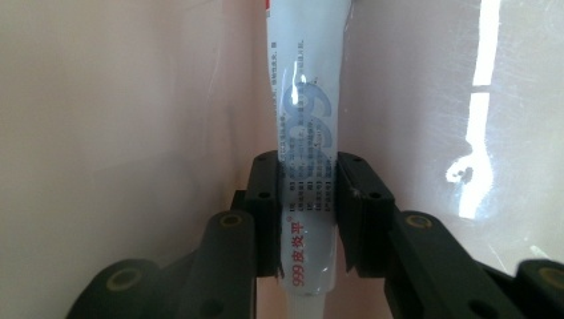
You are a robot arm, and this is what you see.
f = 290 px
Q1. In this picture, how far from the camera is the white tube in inches? (Use "null" if it's out of view.)
A1. 3.5 inches.

